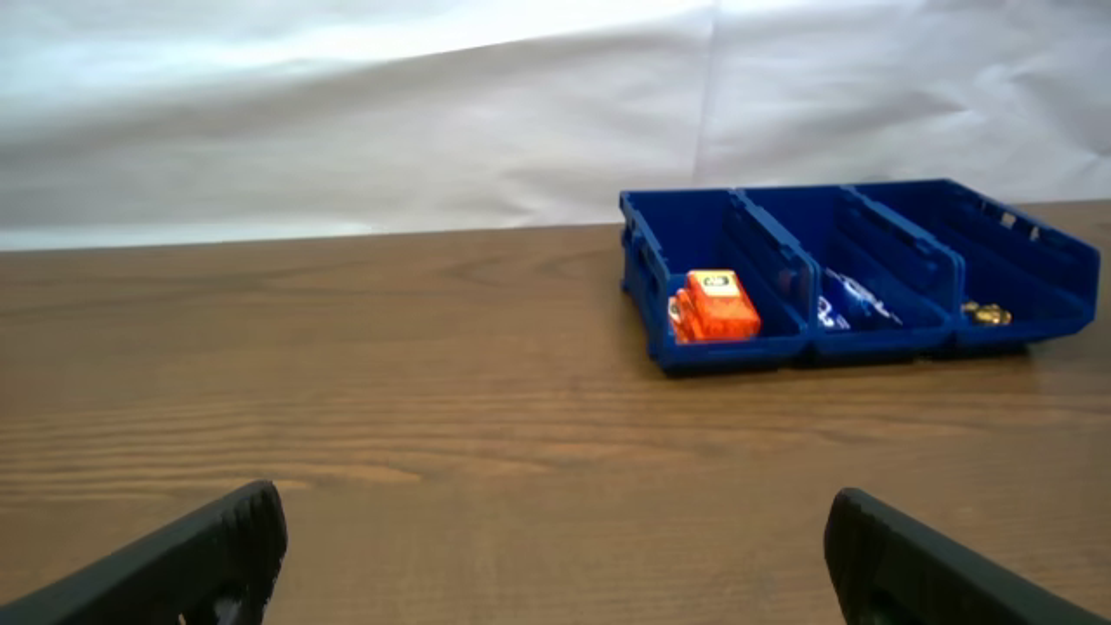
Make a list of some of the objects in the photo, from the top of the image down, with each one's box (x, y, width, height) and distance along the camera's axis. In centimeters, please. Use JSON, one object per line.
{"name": "blue plastic bin", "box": [854, 179, 245, 172], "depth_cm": 39.5}
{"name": "blue plastic bin", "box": [736, 186, 224, 172], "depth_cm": 47.2}
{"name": "blue plastic bin", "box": [621, 189, 191, 183], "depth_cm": 48.2}
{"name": "blue candy wrapper", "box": [819, 267, 84, 63], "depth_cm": 41.5}
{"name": "orange packet", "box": [686, 269, 74, 71], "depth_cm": 38.6}
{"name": "orange packet", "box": [675, 288, 32, 52], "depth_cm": 38.8}
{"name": "blue candy wrapper", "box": [818, 295, 33, 35], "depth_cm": 40.9}
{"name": "gold wrapped candy", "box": [962, 300, 50, 26], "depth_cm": 42.0}

